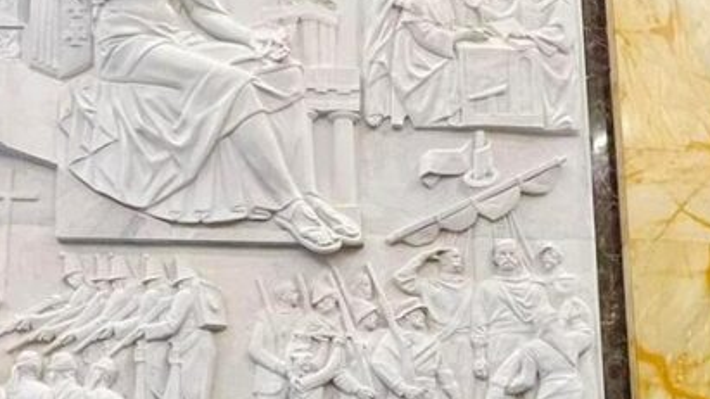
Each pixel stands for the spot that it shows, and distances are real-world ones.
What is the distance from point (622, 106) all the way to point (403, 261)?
1832 mm

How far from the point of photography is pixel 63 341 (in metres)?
6.40

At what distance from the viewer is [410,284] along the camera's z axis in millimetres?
6761

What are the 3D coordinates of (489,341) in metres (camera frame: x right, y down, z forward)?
(0.81, 0.85, 6.67)

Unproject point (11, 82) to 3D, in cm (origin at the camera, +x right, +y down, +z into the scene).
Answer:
(-210, -71, 695)

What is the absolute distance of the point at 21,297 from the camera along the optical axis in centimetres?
651

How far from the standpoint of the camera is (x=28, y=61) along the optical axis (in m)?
7.04

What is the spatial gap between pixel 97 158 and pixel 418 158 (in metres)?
1.98

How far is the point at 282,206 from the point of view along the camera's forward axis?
6829 millimetres

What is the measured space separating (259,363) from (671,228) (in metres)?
2.73

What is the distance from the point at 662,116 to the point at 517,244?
4.41 feet

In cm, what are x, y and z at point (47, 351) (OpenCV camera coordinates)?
(-176, 87, 638)

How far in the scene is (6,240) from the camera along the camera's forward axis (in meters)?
6.63

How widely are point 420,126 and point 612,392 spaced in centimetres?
206

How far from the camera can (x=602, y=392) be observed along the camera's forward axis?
264 inches

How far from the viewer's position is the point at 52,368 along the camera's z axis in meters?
6.33

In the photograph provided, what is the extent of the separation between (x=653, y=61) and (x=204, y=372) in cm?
358

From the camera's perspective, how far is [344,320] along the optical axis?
6.63 meters
